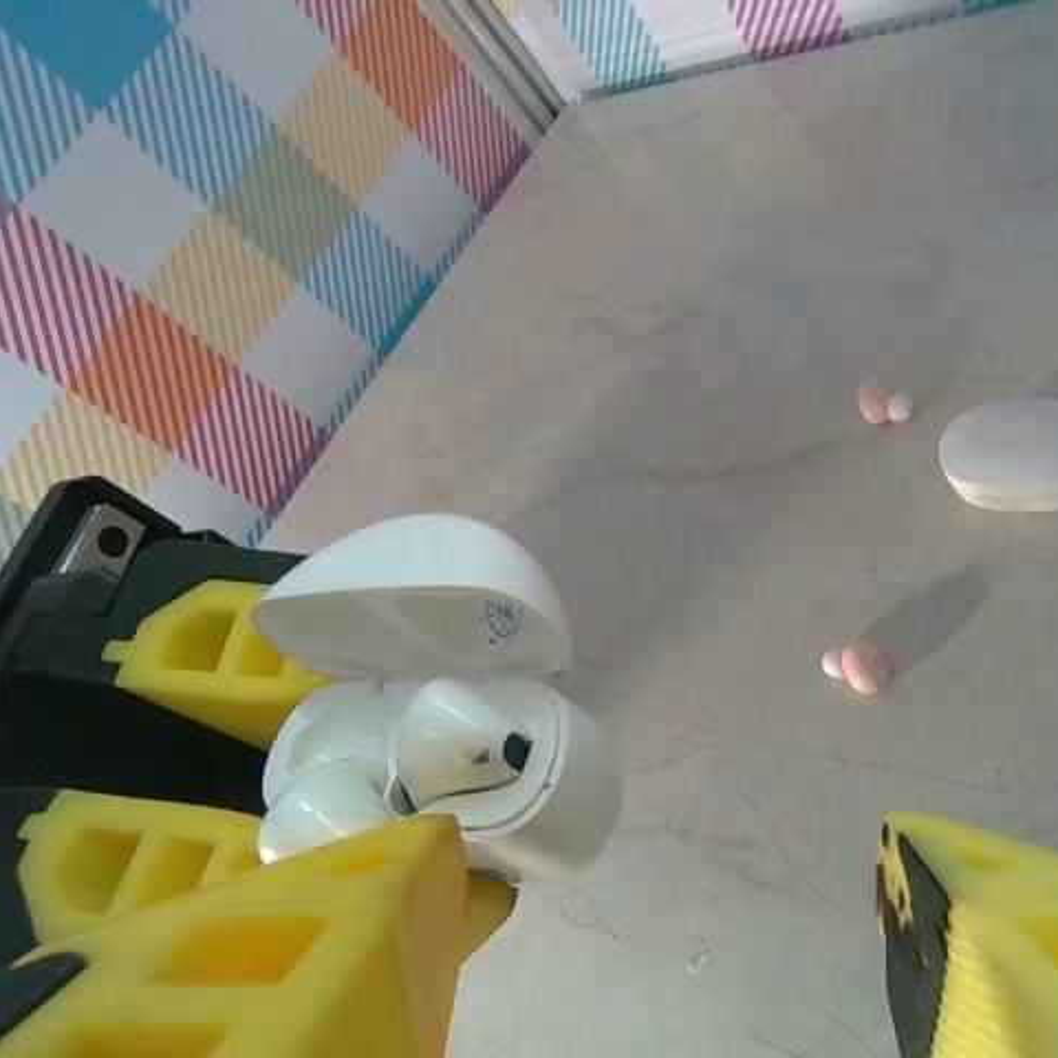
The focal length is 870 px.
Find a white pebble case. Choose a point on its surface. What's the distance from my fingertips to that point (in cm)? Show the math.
Where the fingertips would meet: at (669, 858), depth ≈ 9.3 cm
White pebble case: at (1019, 450), depth ≈ 32.6 cm
Ahead = object depth − fingertip depth = 32.6 − 9.3 = 23.3 cm
Right of the fingertips ≈ 13.6 cm
Down from the fingertips ≈ -6.6 cm
Distance = √(ahead² + right² + down²) = √(23.3² + 13.6² + (-6.6)²) = 27.8 cm
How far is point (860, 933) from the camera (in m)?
0.292
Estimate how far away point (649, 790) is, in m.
0.368
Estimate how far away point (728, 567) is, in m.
0.408
